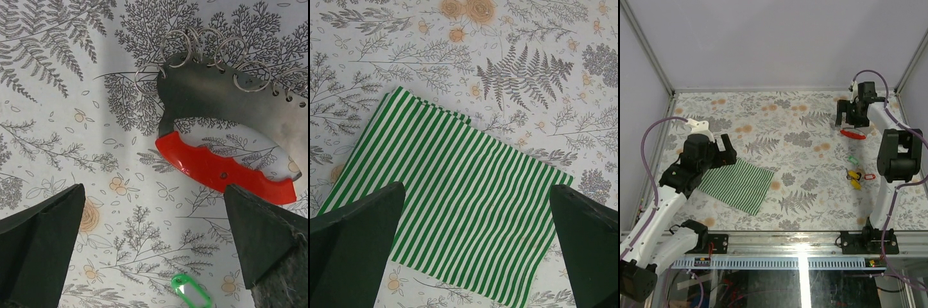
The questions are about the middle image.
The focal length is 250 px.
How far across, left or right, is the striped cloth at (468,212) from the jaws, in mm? 14 millimetres to the left, roughly.
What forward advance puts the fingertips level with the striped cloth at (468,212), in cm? Something like 7.0 centimetres.
